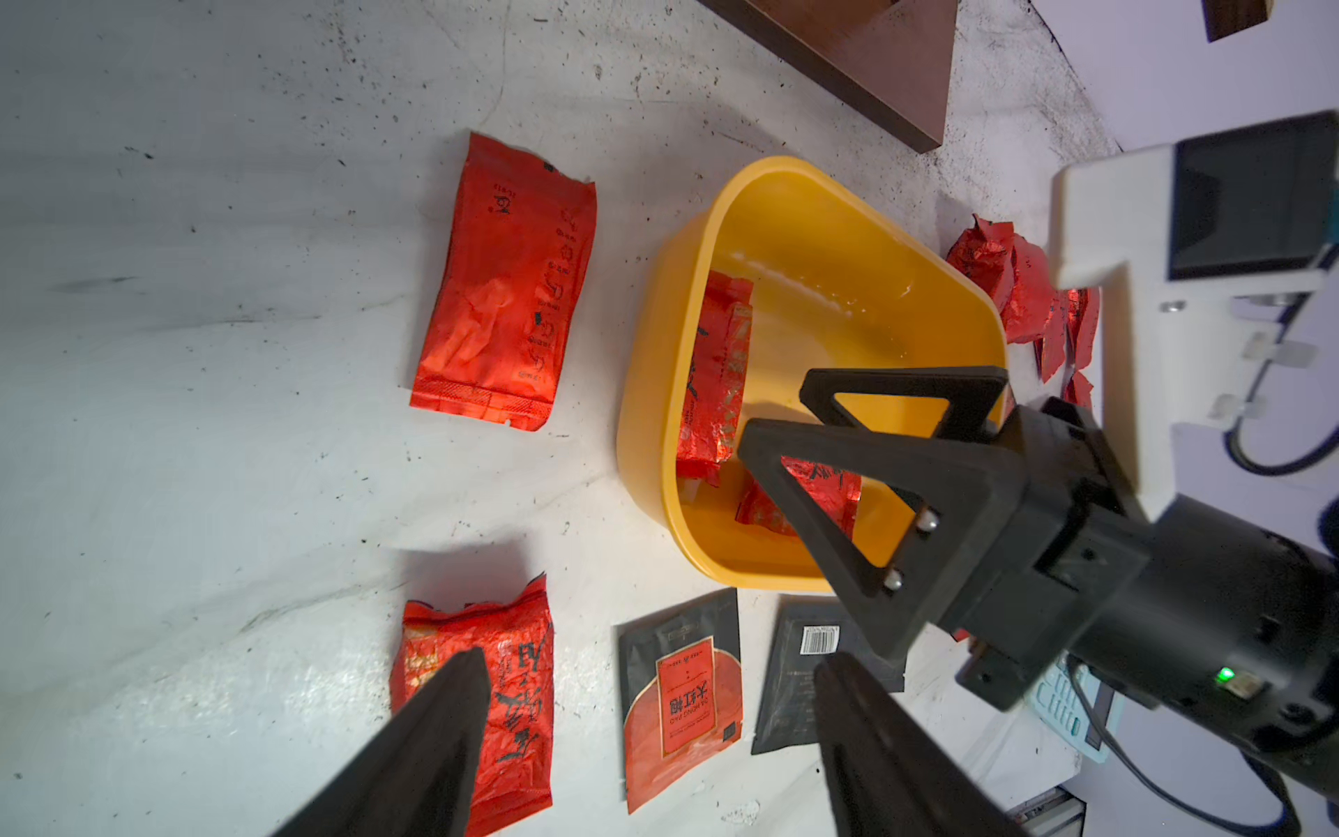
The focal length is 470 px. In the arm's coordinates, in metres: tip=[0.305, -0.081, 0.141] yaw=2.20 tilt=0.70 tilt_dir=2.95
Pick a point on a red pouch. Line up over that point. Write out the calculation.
Red pouch: at (523, 228)
Spot straight below the gripper: (503, 536)
Gap right in the image ~ 0.003 m
Gap up in the image ~ 0.116 m
Image right, in the arm's axes = (cos(yaw), sin(yaw)) = (cos(2.20), sin(2.20)) = (-0.589, 0.808)
Image up, in the arm's axes = (-sin(yaw), cos(yaw)) = (-0.808, -0.589)
Move = gap right * image right + gap up * image up = 0.003 * (-0.589, 0.808) + 0.116 * (-0.808, -0.589) = (-0.095, -0.066) m
New position = tip + move = (0.305, -0.081) + (-0.095, -0.066) = (0.210, -0.147) m
Distance to move = sqrt((-0.095)**2 + (-0.066)**2) = 0.116 m
Lined up already (within 0.02 m)? 0.116 >= 0.02, so no
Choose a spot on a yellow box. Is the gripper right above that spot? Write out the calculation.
Yellow box: at (858, 300)
Spot straight below the gripper: (503, 536)
Gap right in the image ~ 0.212 m
Gap up in the image ~ 0.113 m
Image right, in the arm's axes = (cos(yaw), sin(yaw)) = (cos(2.20), sin(2.20)) = (-0.589, 0.808)
Image up, in the arm's axes = (-sin(yaw), cos(yaw)) = (-0.808, -0.589)
Move = gap right * image right + gap up * image up = 0.212 * (-0.589, 0.808) + 0.113 * (-0.808, -0.589) = (-0.216, 0.105) m
New position = tip + move = (0.305, -0.081) + (-0.216, 0.105) = (0.089, 0.024) m
Distance to move = sqrt((-0.216)**2 + 0.105**2) = 0.240 m
Lined up (within 0.02 m)? 0.240 >= 0.02, so no
